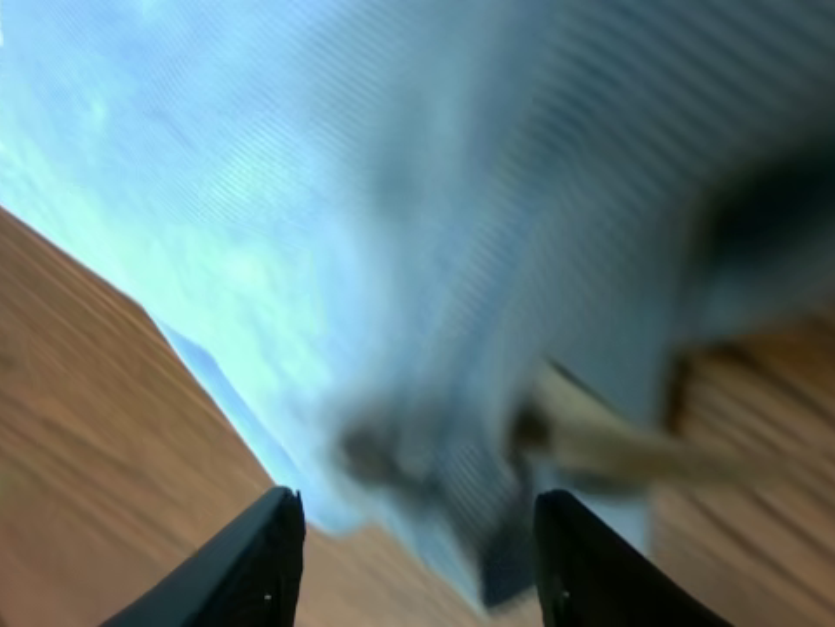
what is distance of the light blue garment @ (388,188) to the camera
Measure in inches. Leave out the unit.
5
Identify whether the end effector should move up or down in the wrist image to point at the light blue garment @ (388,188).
up
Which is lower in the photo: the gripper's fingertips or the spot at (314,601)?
the spot at (314,601)
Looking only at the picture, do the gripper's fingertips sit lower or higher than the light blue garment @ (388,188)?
lower
